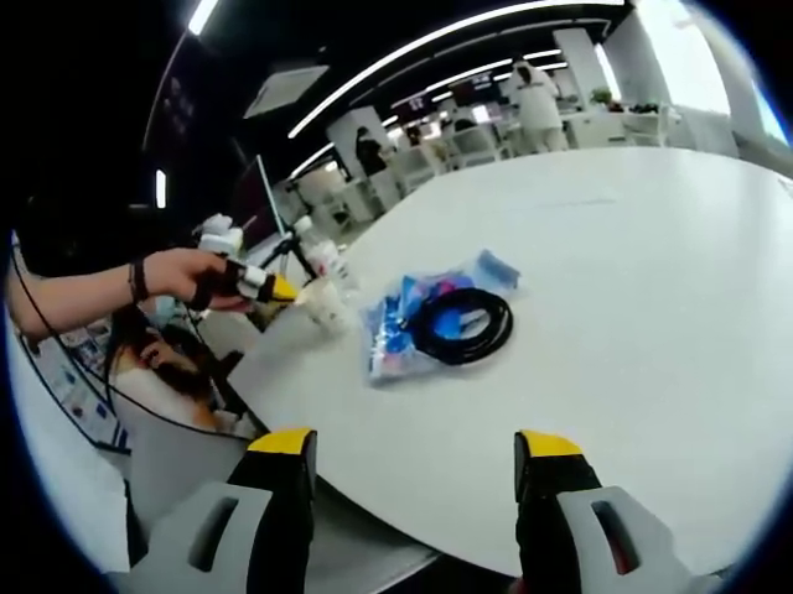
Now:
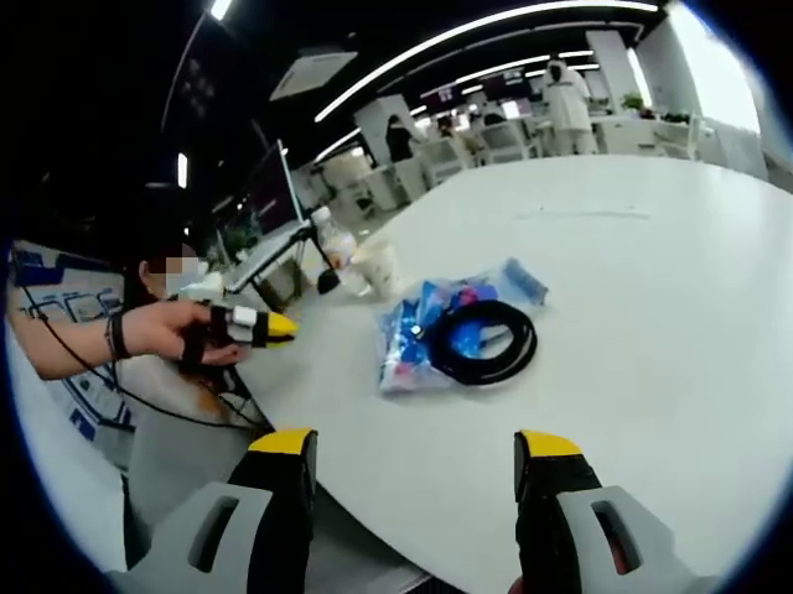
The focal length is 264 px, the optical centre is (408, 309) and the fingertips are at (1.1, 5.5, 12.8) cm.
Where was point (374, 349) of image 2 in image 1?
[361, 343]
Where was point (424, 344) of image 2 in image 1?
[408, 332]
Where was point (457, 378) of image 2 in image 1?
[441, 358]
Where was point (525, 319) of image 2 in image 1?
[501, 301]
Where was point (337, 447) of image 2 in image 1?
[335, 437]
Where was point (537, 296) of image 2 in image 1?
[510, 280]
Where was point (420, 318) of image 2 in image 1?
[403, 310]
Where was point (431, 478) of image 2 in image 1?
[426, 455]
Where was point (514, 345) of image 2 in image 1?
[492, 325]
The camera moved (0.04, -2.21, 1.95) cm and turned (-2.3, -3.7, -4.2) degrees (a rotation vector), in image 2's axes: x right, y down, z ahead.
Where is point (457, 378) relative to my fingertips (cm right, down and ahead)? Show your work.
In image 1: (441, 358)
Lens distortion: small
With the camera's turn undone = (441, 358) rotated by (2.3, 3.7, 4.2) degrees = (455, 350)
Disparity in y = 350 - 378 = -28 px
Pixels from centre = 350 - 309 = 41 px
Depth = (focal length × move down - pixels from centre × move ahead) / disparity = (264 × (-2.21) - 41 × 1.95) / (-28) = (-583.44 - 79.95) / (-28) = -663.39 / (-28) = 23.7 cm
Right of the camera ≈ 4.6 cm
Down from the camera ≈ 6.5 cm
Offset = (right, down, depth) - fingertips = (4.6, 6.5, 23.7) - (1.1, 5.5, 12.8) = (3.5, 1.0, 10.9) cm
Would closing now pinch that exact spot? no
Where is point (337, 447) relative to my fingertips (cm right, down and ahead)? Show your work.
In image 1: (335, 437)
Lens distortion: too large to triangulate
Depth by eye ≈ 24.4 cm
Right of the camera ≈ -7.5 cm
Down from the camera ≈ 14.7 cm
Offset = (right, down, depth) - fingertips = (-7.5, 14.7, 24.4) - (1.1, 5.5, 12.8) = (-8.6, 9.2, 11.6) cm
Would closing now pinch that exact spot? no
